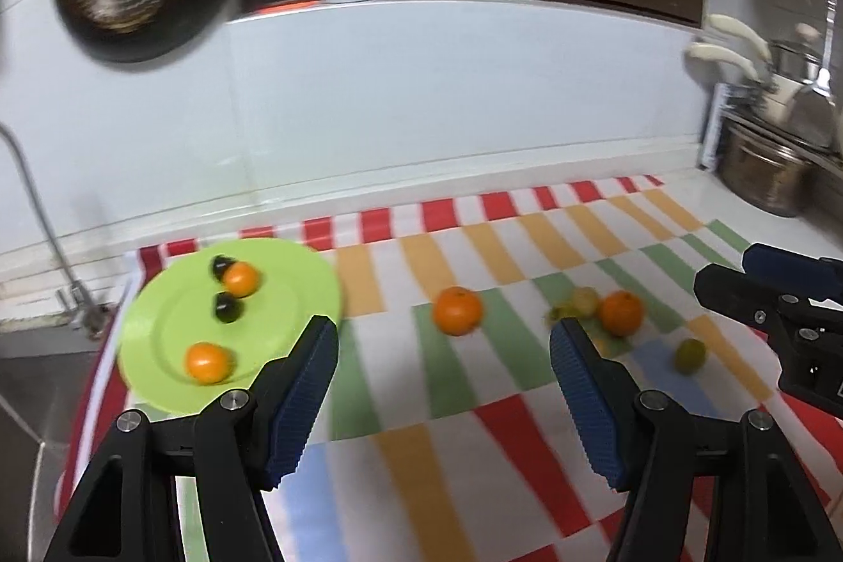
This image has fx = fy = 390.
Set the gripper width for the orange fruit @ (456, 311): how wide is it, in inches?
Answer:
1.5 in, roughly.
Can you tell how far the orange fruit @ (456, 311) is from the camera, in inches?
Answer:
Maybe 11.8 in.
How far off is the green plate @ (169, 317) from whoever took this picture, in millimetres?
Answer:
The camera is 302 mm from the green plate @ (169, 317).
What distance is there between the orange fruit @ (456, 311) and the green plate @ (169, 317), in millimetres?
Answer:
That's roughly 274 mm.
